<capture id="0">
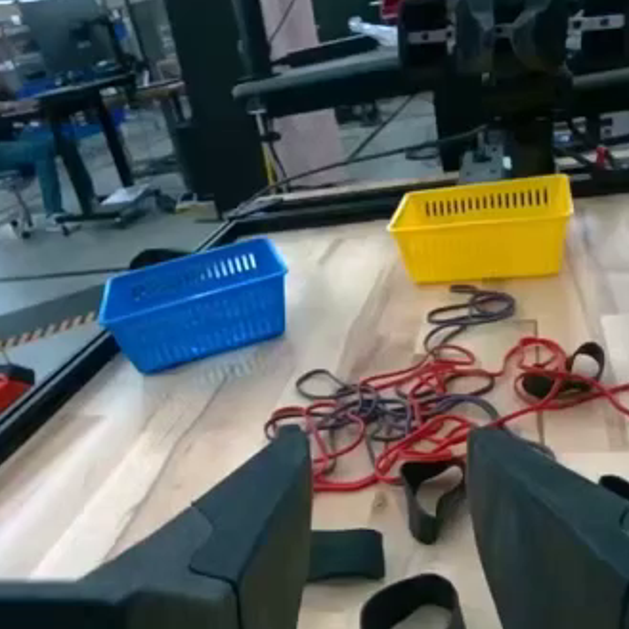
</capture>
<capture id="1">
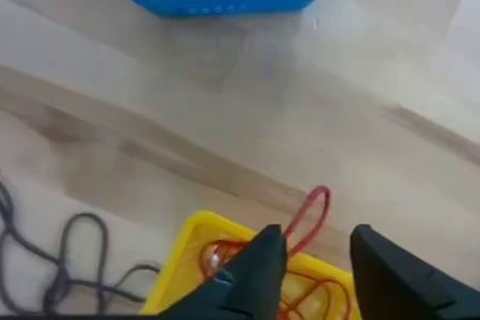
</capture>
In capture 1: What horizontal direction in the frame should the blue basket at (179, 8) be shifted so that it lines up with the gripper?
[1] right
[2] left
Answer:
1
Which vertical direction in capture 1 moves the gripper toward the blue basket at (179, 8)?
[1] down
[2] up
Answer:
2
